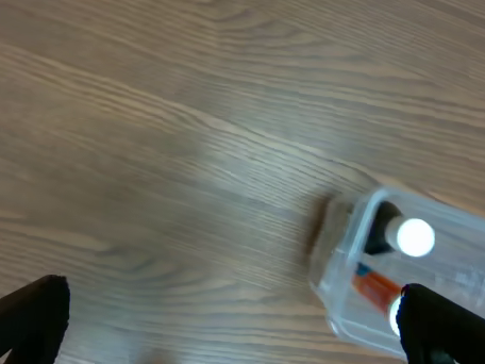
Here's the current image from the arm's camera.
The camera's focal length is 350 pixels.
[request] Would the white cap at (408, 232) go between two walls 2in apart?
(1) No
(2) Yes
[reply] (2) Yes
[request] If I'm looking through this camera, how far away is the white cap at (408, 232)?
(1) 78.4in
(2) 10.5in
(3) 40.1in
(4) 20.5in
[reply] (2) 10.5in
